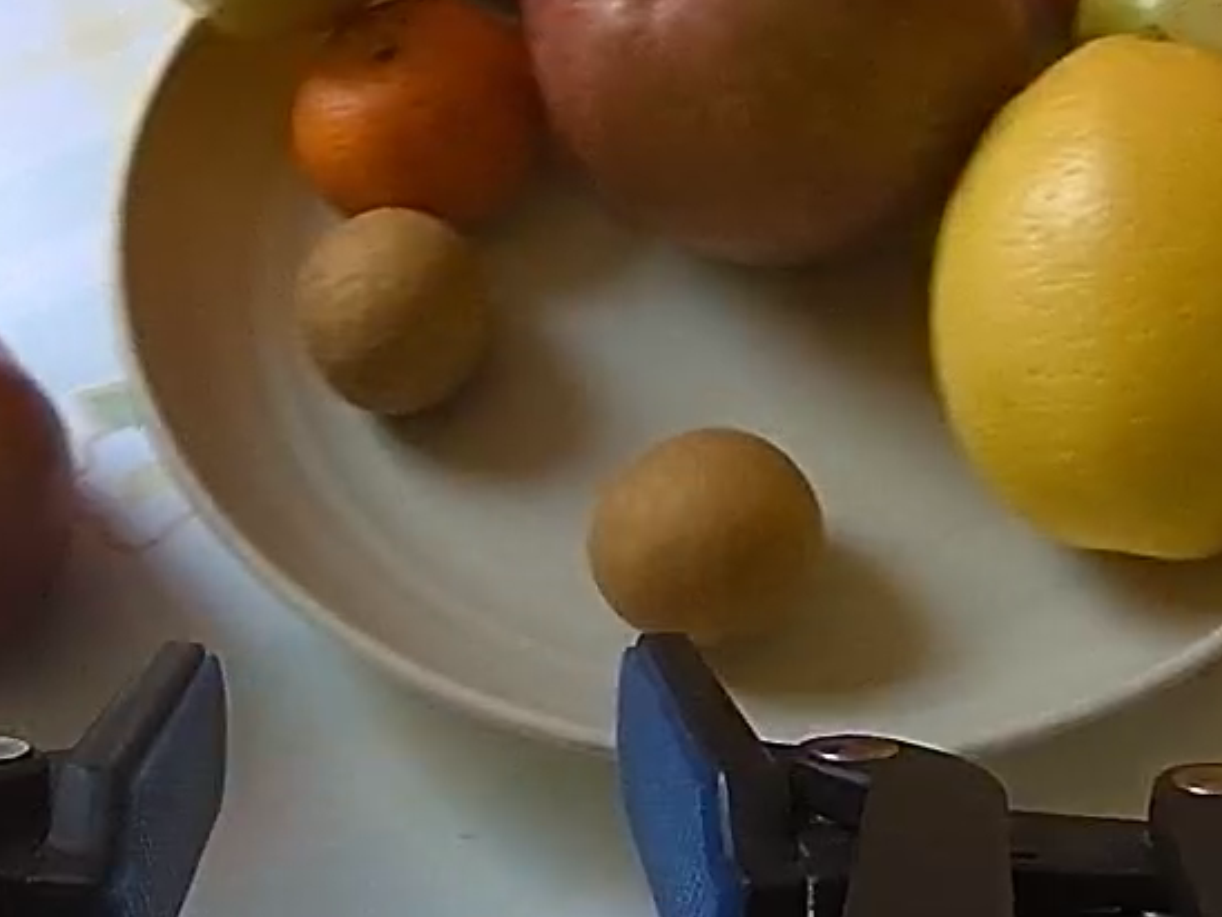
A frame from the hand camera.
Prompt: Knock the lemon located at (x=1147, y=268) into the small brown fruit located at (x=391, y=288): which way does the small brown fruit located at (x=391, y=288) go on camera, left or right?
Response: left

Prompt: Set down on a tray, which would leave less free space on it, the lemon or the small brown fruit located at (x=391, y=288)?
Response: the lemon

Prompt: If this image had been mistakenly mirrored left-to-right, on which side of the lemon would the small brown fruit located at (x=391, y=288) appear, left or right?
Response: right

Prompt: A case fits the lemon snugly. Would there be room to spare if the small brown fruit located at (x=391, y=288) were put in it instead?
Response: yes

